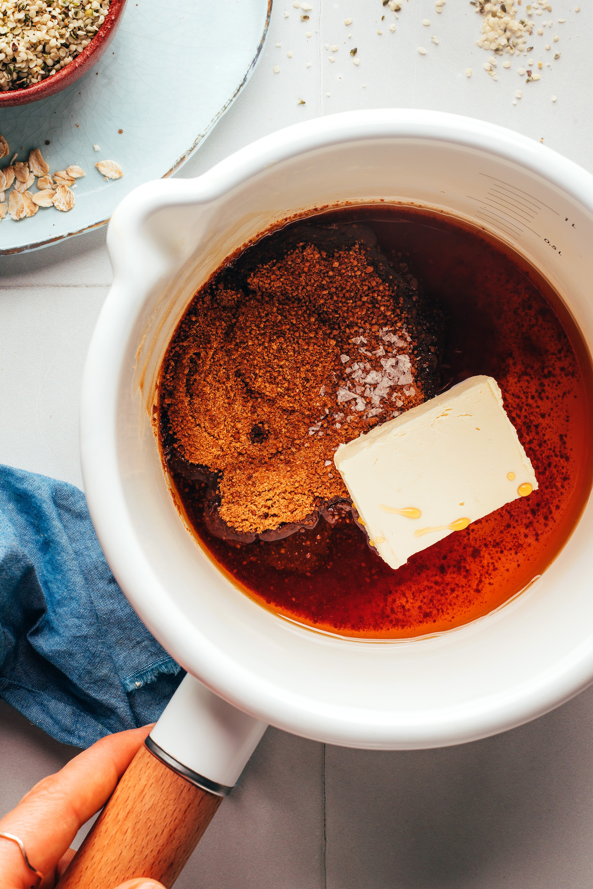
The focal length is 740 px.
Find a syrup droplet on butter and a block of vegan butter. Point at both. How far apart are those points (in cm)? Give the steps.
Syrup droplet on butter: at (444, 527), depth ≈ 23.2 cm
Block of vegan butter: at (435, 469), depth ≈ 22.9 cm
Gap in the image plane ≈ 1.9 cm
Depth gap = 23.2 - 22.9 = 0.3 cm
Distance = √(gap in the image plane² + depth gap²) = √(1.9² + 0.3²) = 1.9 cm
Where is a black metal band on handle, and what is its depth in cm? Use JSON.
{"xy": [187, 771], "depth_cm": 19.5}
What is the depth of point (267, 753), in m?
0.281
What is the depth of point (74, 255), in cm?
26.8
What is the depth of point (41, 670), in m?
0.270
